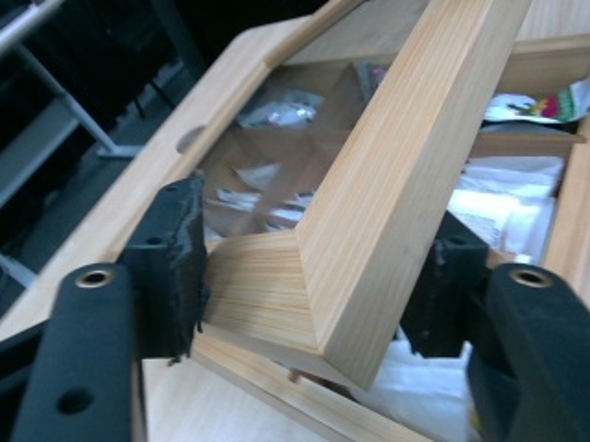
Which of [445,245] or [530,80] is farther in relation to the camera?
[530,80]

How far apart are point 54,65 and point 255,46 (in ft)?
6.06

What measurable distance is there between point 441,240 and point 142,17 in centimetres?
218.3

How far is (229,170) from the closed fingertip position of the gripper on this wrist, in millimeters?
199

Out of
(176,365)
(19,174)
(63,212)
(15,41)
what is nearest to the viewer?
(176,365)

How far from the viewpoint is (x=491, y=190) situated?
7.95 inches

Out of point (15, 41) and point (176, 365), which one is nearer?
point (176, 365)

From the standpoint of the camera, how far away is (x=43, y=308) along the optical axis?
37.8 centimetres

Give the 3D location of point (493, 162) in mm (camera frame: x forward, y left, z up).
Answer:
(203, -96, 28)

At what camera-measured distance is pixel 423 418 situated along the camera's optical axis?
134 millimetres

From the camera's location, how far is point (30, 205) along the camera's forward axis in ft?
6.34

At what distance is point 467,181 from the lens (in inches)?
8.27

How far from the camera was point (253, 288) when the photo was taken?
0.09 metres

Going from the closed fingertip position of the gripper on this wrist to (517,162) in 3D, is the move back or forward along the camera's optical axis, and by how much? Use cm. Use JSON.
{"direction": "forward", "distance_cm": 8.6}

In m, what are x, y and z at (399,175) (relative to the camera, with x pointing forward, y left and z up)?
(0.082, -0.021, 0.009)

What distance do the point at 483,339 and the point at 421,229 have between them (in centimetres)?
2.3

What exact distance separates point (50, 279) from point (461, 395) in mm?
415

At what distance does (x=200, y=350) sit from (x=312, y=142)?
14.4 centimetres

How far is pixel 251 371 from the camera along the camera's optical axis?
6.62 inches

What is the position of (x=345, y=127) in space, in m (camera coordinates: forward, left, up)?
(0.290, -0.035, 0.066)

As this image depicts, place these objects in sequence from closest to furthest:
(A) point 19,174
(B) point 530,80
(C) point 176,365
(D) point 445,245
(D) point 445,245, (B) point 530,80, (C) point 176,365, (A) point 19,174

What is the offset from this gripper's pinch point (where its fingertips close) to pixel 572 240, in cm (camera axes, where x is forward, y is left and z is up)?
(4.3, -10.1, -0.5)

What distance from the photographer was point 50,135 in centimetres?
181.1

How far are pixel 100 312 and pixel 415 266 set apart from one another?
5.8 cm

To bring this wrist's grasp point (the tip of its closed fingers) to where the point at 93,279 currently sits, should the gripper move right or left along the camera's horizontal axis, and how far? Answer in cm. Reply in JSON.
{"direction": "left", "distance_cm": 3.7}

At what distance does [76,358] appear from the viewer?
5.2cm
